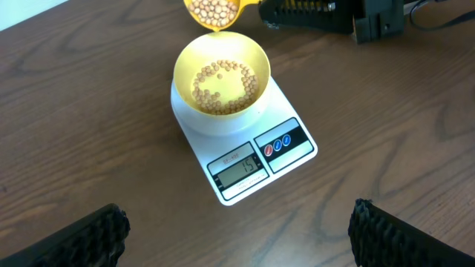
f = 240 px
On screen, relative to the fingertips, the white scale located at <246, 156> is higher.
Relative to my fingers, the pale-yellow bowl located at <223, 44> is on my left.
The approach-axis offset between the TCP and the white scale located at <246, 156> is 21.0 cm.
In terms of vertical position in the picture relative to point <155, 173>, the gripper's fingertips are further down.
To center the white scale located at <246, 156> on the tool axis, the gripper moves 1.0 cm to the right and 9.9 cm down.
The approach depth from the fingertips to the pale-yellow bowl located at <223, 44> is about 27.7 cm.
